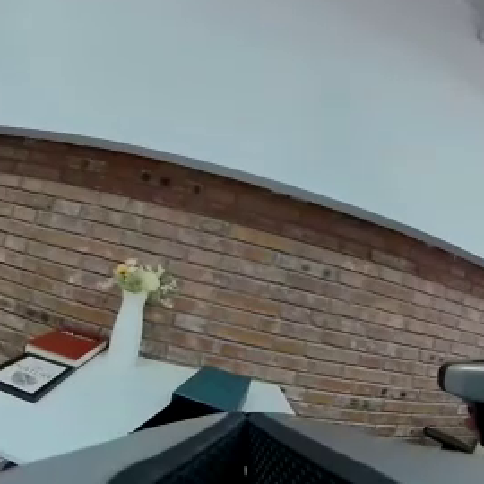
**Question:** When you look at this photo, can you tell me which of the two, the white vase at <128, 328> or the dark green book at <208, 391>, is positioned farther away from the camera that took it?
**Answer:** white vase

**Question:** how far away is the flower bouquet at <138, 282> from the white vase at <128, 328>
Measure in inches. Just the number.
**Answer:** 5.9

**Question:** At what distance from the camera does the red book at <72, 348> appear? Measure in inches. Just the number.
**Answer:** 28.5

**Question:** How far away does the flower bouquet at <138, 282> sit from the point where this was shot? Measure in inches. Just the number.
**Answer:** 30.6

